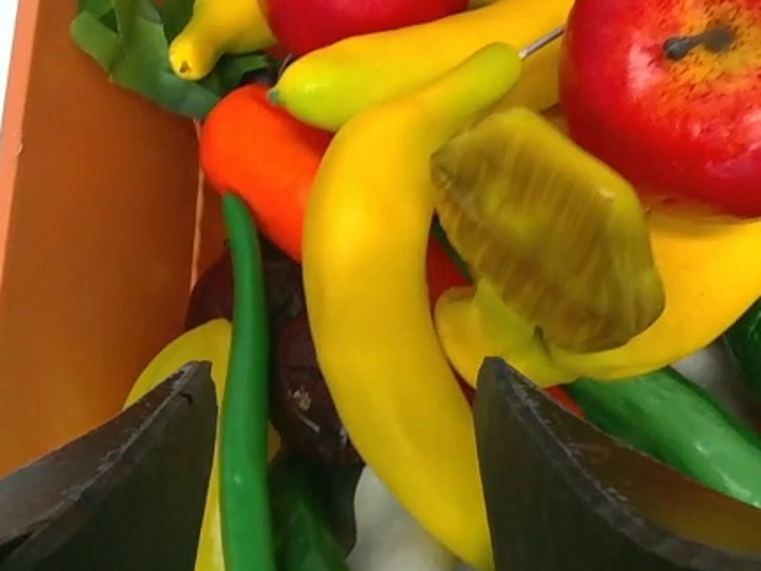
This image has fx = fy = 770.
- Splitting the picture with one vertical line so the carrot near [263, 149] and the red apple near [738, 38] land on different sides, which side gets the carrot: right or left?
- Left
- Should I advise someone starting from the red apple to search to the left in the image for the carrot?
- Yes
- In a camera frame with z pointing forward, is the z-offset from the red apple to the carrot positive or negative?
- Positive
- Would it be a mistake to say the carrot is farther from the camera than the red apple?
- No
